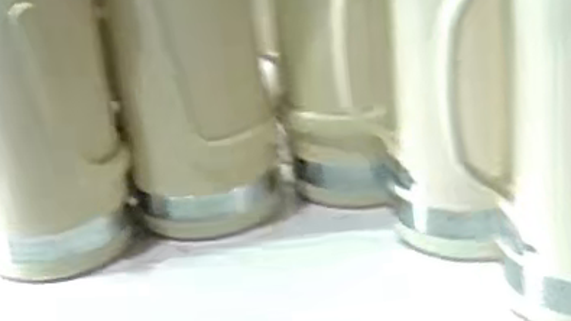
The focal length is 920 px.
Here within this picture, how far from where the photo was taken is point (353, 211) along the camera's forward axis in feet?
3.151

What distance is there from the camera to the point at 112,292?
0.857m

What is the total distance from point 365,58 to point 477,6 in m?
0.174

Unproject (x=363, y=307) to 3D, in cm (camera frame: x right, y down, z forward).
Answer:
(6.6, 12.6, 80.0)

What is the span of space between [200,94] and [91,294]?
21.7 centimetres

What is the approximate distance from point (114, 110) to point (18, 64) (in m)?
0.137

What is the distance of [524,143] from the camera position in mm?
700

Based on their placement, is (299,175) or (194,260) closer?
(194,260)

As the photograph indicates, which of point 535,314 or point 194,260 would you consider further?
point 194,260

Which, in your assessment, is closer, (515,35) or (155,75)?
(515,35)

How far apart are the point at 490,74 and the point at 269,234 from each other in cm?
33.3

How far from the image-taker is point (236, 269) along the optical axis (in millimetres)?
874

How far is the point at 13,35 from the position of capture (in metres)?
0.788

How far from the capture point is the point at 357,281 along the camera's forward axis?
0.836 metres

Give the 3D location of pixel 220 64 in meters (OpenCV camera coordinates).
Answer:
(-0.064, -0.094, 0.893)

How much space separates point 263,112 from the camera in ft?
3.123

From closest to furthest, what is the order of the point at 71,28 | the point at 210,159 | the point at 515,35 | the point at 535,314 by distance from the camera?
the point at 515,35 < the point at 535,314 < the point at 71,28 < the point at 210,159

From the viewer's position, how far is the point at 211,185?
92.8 centimetres

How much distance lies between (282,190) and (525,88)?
36.4 cm

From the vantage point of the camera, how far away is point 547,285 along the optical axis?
0.748 m

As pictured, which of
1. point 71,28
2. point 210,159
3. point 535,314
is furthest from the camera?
point 210,159

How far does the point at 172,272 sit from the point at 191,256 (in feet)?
0.106

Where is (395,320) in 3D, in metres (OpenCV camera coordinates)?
(0.090, 0.133, 0.776)
